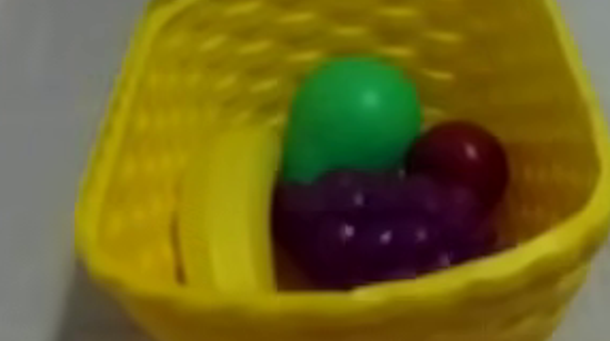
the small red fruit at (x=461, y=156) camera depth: 0.364m
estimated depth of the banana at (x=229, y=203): 0.357m
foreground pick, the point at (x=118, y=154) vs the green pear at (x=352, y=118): the point at (x=118, y=154)
